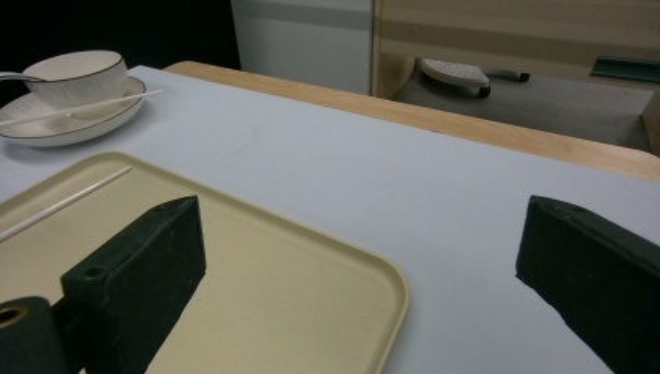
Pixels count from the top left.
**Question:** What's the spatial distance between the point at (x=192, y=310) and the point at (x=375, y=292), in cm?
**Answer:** 13.0 cm or so.

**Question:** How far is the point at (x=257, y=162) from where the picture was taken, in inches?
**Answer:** Somewhere near 14.7 in.

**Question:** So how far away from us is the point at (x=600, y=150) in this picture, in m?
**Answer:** The depth is 0.387 m.

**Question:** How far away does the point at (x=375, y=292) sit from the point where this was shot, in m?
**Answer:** Around 0.241 m.

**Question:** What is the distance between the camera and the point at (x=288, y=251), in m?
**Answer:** I'd say 0.273 m.

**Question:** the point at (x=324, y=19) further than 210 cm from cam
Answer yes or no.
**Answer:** No.

